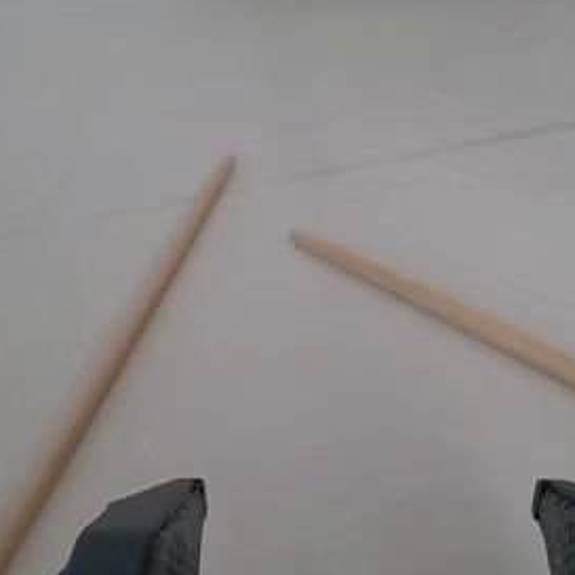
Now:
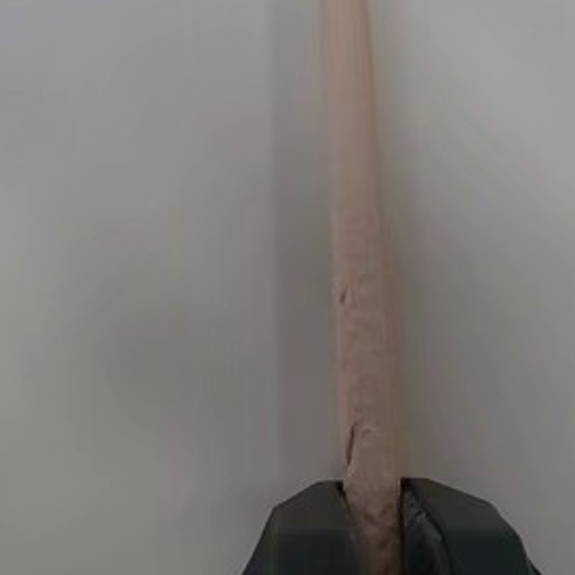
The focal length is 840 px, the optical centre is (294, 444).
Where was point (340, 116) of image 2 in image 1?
[99, 396]
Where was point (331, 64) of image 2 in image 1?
[105, 375]
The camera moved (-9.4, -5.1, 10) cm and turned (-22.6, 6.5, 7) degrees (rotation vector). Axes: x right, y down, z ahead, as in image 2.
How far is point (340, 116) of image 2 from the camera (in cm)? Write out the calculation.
In image 1: (99, 396)
Lens distortion: small
Without the rotation = (99, 396) rotated by (22.6, -6.5, -7) degrees = (-60, 64)
Parallax in x = -60 - 340 = -400 px
Pixels from centre = -60 - 294 = -354 px
Depth = (focal length * move right - pixels from centre * move ahead) / parallax = (840 * (-9.4) - (-354) * 10) / (-400) = (-7896 - (-3540)) / (-400) = -4356 / (-400) = 10.9 cm
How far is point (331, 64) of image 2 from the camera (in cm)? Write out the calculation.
In image 1: (105, 375)
Lens distortion: small
Without the rotation = (105, 375) rotated by (22.6, -6.5, -7) degrees = (-59, 37)
Parallax in x = -59 - 331 = -390 px
Pixels from centre = -59 - 294 = -353 px
Depth = (focal length * move right - pixels from centre * move ahead) / parallax = (840 * (-9.4) - (-353) * 10) / (-390) = (-7896 - (-3530)) / (-390) = -4366 / (-390) = 11.2 cm
